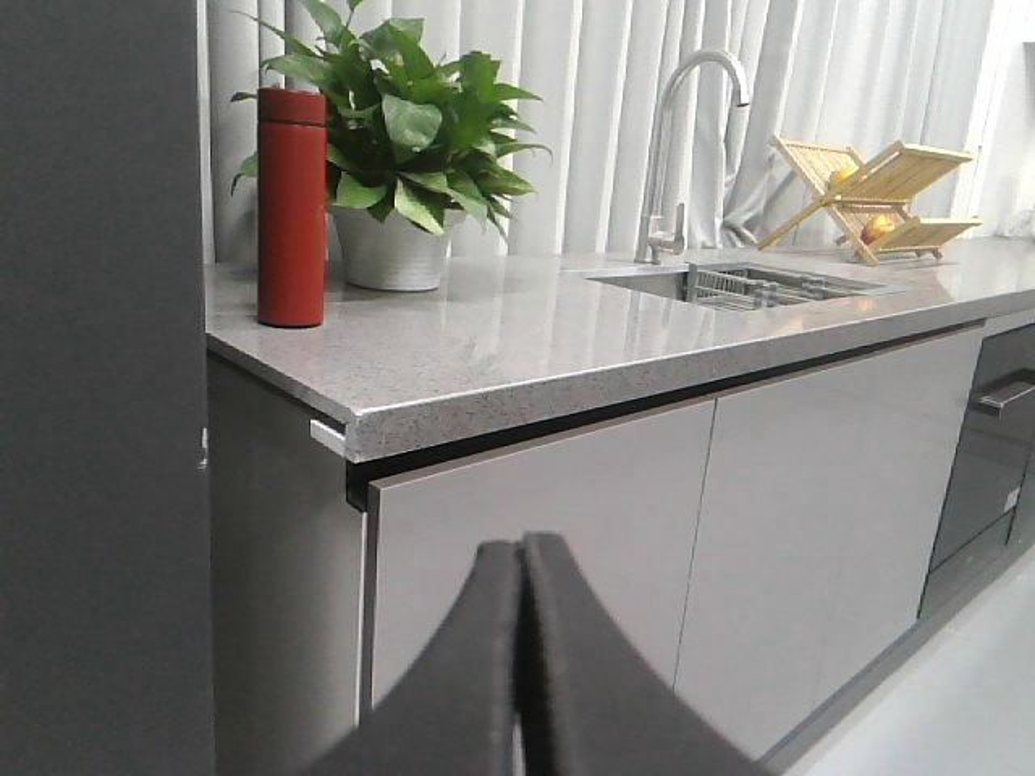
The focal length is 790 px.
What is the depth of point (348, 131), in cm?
102.9
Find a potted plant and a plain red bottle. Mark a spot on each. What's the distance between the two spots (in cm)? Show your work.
Potted plant: pixel (397, 154), depth ≈ 100.1 cm
Plain red bottle: pixel (293, 209), depth ≈ 82.0 cm
Difference in the image plane ≈ 13.2 cm
Depth difference = 100.1 - 82.0 = 18.1 cm
Straight-line distance = sqrt(difference in the image plane^2 + depth difference^2) = sqrt(13.2^2 + 18.1^2) = 22.4 cm
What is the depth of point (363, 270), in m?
1.142
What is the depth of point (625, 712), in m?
0.072
